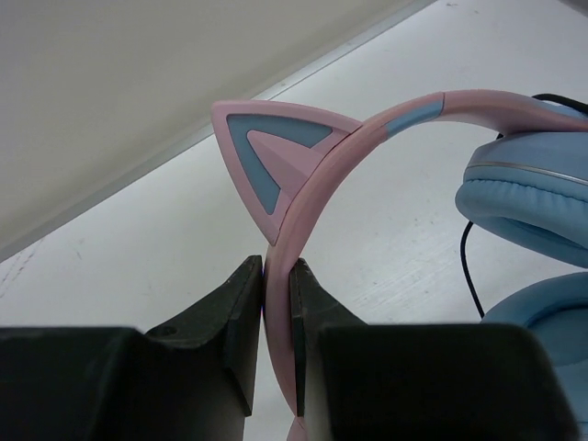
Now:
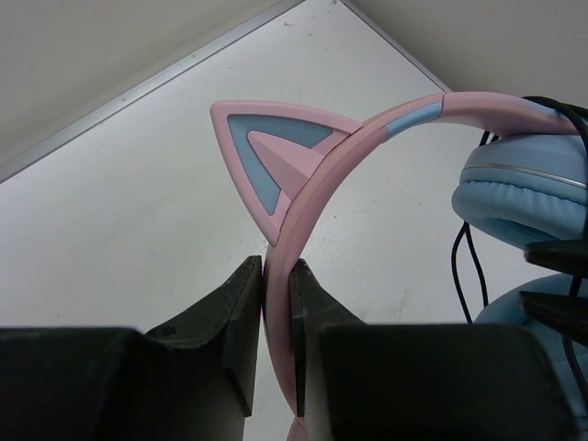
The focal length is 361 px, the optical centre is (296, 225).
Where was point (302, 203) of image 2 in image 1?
moved
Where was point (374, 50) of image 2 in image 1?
[556, 22]
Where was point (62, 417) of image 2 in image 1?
on the gripper
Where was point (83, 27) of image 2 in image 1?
[263, 13]
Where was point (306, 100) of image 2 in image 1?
[469, 78]
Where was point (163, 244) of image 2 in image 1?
hidden
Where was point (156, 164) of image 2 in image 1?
hidden
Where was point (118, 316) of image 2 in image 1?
hidden
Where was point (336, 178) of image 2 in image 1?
moved
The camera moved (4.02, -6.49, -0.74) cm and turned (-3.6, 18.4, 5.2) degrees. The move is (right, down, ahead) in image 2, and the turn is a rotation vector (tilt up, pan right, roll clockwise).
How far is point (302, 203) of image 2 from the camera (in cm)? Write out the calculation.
Match in image 1: it moved, so can't triangulate
Depth ~ 12.6 cm
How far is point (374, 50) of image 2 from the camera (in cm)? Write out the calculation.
Match in image 1: (556, 22)
Lens distortion: small
Without the rotation = (556, 22) rotated by (3.6, -18.4, -5.2) degrees = (398, 8)
Parallax in y = 8 - 50 = -42 px
Pixels from centre = 8 - 225 = -217 px
Depth = (focal length * move down - pixels from centre * move ahead) / parallax = (361 * (-6.49) - (-217) * (-0.74)) / (-42) = (-2342.89 - 160.58) / (-42) = -2503.47 / (-42) = 59.6 cm
